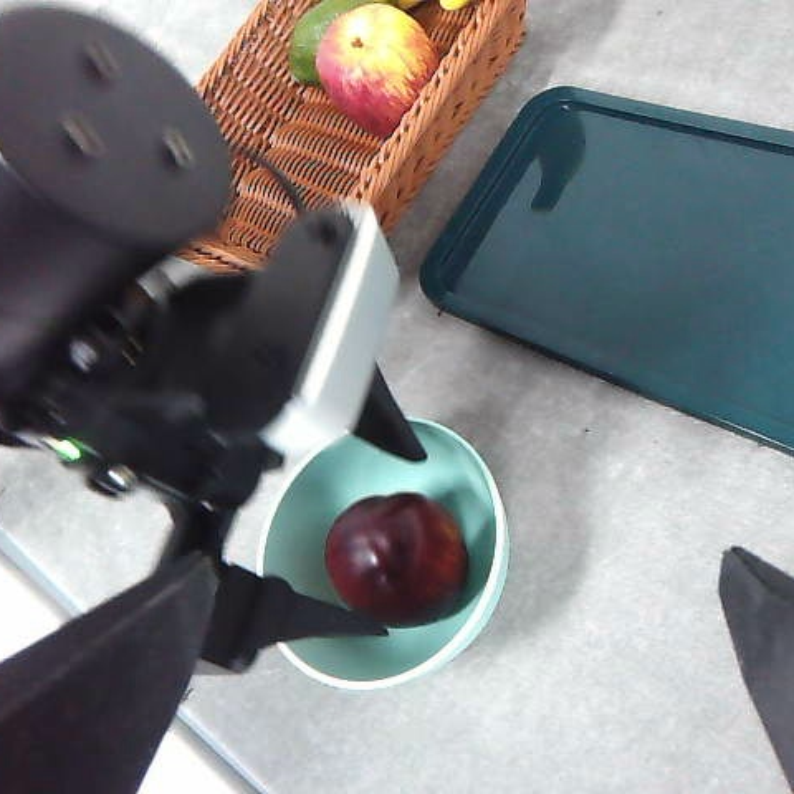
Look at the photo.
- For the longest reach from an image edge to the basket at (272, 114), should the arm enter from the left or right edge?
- right
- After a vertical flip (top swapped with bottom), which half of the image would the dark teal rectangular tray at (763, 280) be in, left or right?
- right
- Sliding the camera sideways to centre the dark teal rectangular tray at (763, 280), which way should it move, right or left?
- right
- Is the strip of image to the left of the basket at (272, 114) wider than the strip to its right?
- no
